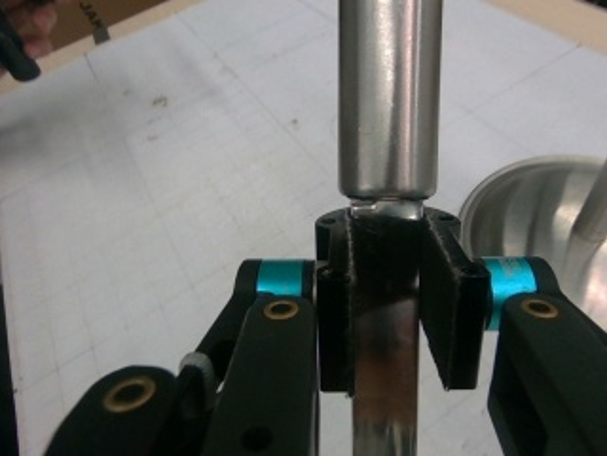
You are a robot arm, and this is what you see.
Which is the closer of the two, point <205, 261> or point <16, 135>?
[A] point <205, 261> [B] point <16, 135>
A
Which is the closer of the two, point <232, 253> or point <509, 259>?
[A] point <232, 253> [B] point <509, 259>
B
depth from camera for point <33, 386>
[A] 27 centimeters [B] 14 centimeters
A
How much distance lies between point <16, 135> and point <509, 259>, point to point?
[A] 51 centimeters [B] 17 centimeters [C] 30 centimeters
A
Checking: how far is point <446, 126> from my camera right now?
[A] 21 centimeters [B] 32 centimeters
B
